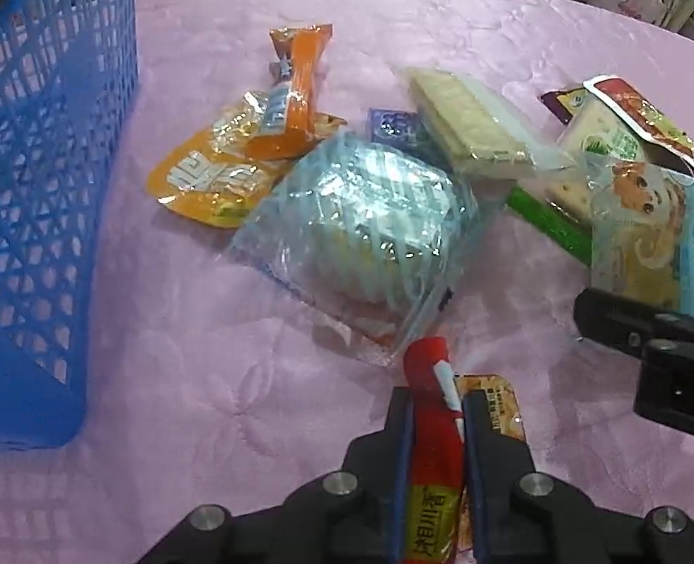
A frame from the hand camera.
How far does the pink quilted counter at [217, 378] lie from the point of view of this shot?
Answer: Approximately 14.3 cm.
Estimate the real-world distance between the spot at [669, 484] and the pink quilted counter at [217, 378].
Answer: Approximately 18.0 cm.
Looking from the camera, how much further away is the spot at [599, 40] than the slim red-and-yellow sausage-type snack stick at [429, 478]?
Answer: Approximately 21.9 cm.
